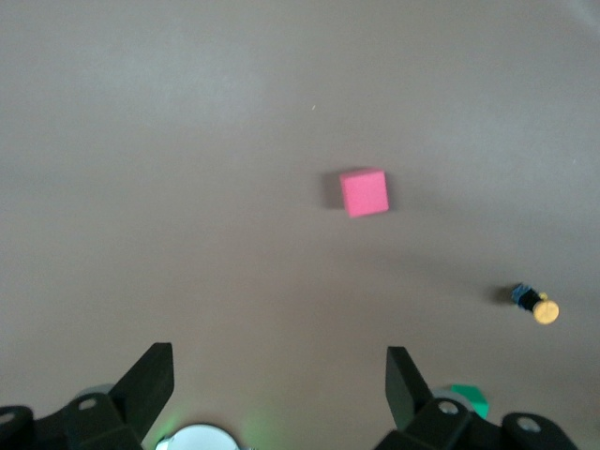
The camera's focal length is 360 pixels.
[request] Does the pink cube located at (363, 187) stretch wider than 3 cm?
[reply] yes
